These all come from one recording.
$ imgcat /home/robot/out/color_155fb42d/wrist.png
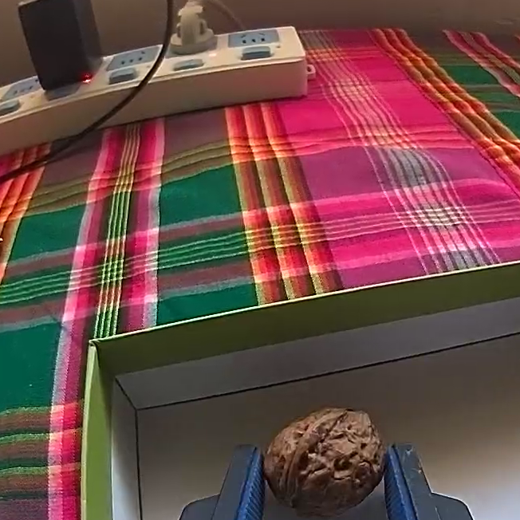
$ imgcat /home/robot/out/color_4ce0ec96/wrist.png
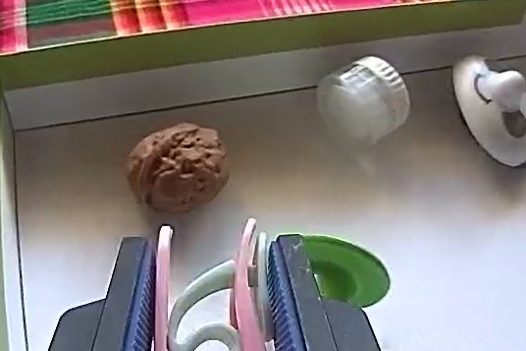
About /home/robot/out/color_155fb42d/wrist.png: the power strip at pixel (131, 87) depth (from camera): 24.7 cm
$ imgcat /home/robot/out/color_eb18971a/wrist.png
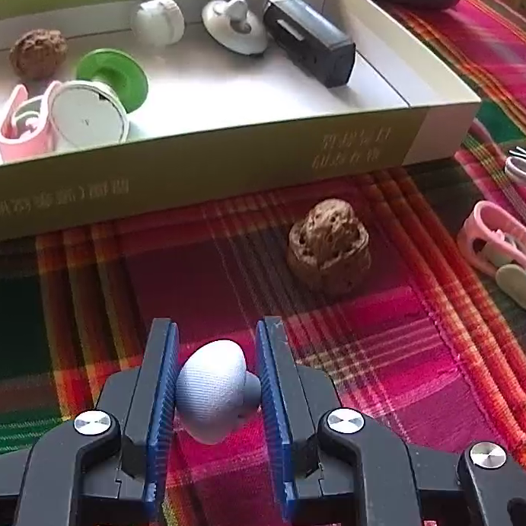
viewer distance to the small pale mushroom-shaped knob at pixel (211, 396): 10.2 cm
